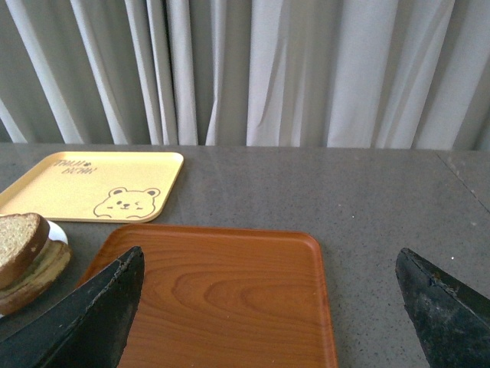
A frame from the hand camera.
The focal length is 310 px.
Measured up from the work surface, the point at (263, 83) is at 6.1 inches.
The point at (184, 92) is 5.1 inches above the work surface.
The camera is 12.6 inches above the work surface.
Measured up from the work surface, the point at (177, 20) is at 10.5 inches.
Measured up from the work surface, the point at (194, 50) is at 8.3 inches.
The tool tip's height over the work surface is 9.6 inches.
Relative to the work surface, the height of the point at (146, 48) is 8.5 inches.
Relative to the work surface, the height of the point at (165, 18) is 10.5 inches.
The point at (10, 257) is 3.3 inches above the work surface.
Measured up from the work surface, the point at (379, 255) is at 0.0 inches.
